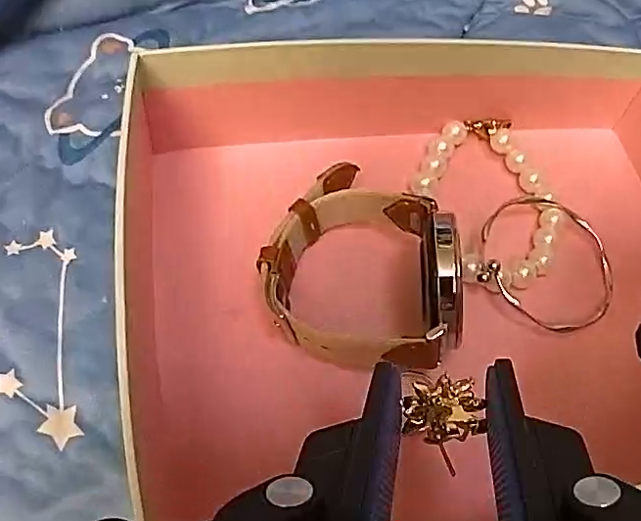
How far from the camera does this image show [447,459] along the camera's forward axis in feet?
0.552

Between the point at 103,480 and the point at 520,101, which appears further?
the point at 520,101

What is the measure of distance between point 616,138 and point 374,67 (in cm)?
12.2

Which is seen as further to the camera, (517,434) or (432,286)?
(432,286)

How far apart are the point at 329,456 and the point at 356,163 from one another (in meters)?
0.141

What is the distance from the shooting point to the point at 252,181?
21.1 cm

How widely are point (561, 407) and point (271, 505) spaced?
13.0 cm

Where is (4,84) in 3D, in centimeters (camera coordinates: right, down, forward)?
(-13.2, -6.7, 21.2)

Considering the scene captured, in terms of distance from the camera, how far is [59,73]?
0.718ft

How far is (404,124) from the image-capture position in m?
0.220

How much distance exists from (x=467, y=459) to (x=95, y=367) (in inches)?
4.47

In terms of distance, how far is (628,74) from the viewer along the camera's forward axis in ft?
0.682

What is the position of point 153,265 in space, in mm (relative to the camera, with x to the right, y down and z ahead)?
(-55, 2, 191)

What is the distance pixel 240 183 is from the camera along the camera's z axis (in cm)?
20.9

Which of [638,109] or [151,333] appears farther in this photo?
[638,109]

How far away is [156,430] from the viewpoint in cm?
14.8

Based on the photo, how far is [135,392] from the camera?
13.2 centimetres

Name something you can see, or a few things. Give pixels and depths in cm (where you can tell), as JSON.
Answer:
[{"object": "hoop", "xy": [552, 265]}, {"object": "watch", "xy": [366, 265], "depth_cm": 19.8}, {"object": "pink-lined box", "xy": [214, 192], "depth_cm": 20.7}, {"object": "pearl bracelet", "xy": [508, 192]}, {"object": "gold flower earring", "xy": [441, 412], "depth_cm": 12.7}]
